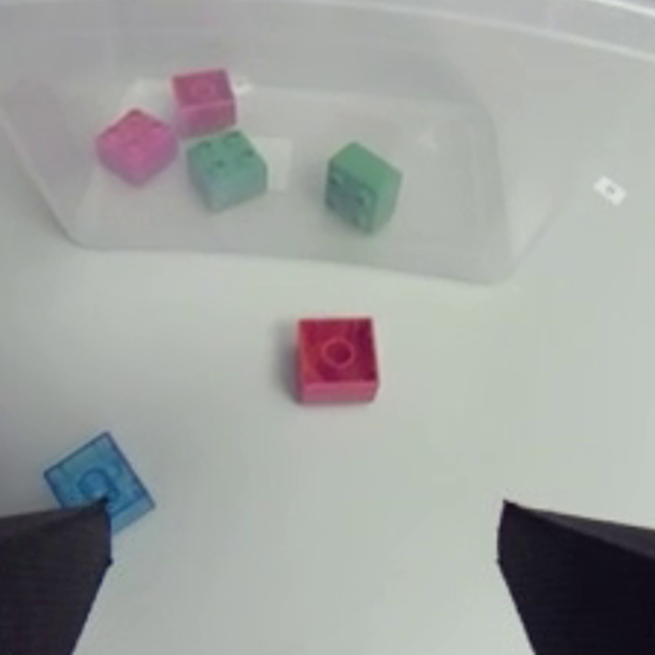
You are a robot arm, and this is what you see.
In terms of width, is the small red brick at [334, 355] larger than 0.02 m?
Yes
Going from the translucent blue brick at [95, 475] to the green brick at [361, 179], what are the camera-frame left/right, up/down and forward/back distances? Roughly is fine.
0.10 m right, 0.12 m up, 0.01 m forward
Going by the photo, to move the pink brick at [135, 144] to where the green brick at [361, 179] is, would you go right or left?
Right
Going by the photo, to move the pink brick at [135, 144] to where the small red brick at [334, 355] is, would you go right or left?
Right
